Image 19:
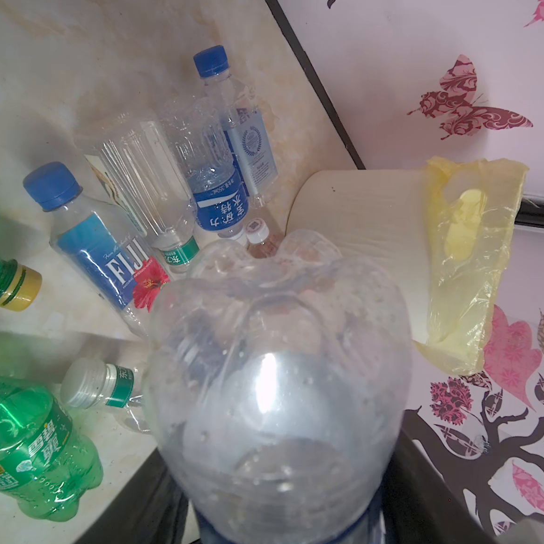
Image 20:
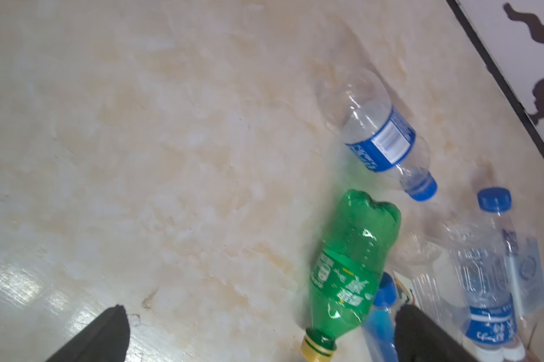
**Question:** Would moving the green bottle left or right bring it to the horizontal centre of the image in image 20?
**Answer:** left

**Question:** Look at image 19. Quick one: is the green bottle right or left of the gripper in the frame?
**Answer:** left

